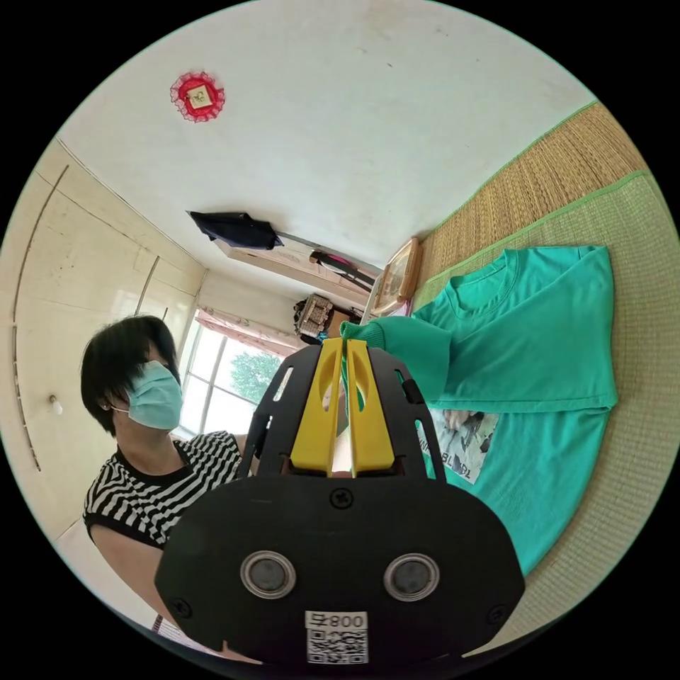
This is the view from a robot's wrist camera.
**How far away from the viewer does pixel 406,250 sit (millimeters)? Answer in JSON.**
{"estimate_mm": 1033}

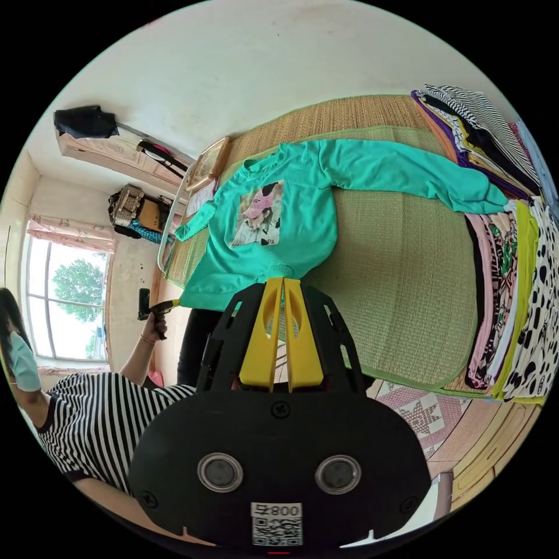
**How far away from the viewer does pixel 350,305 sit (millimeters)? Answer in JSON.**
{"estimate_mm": 399}

